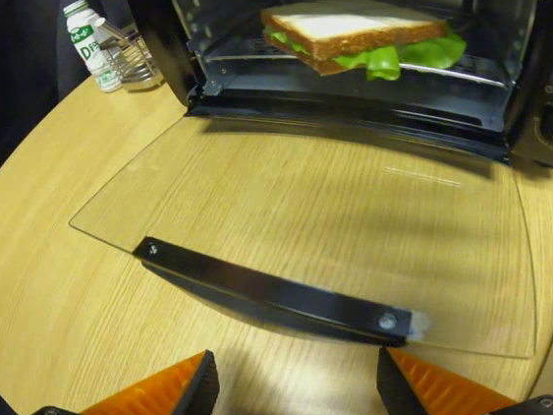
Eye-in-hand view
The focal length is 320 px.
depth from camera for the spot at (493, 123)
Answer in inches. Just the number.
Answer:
7.3
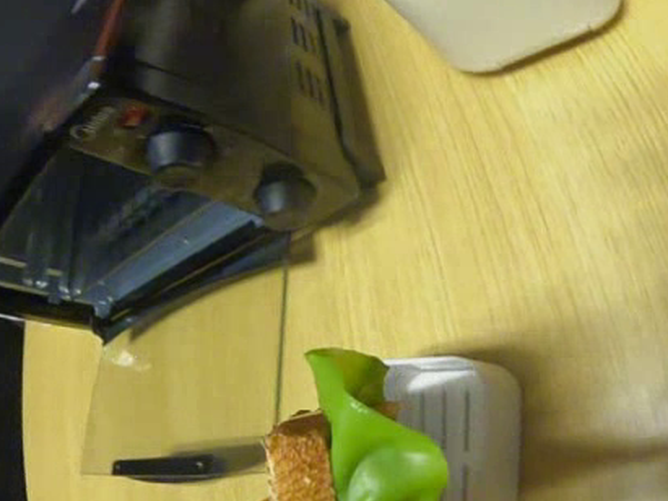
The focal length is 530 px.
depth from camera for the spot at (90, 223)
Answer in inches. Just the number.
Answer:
19.3
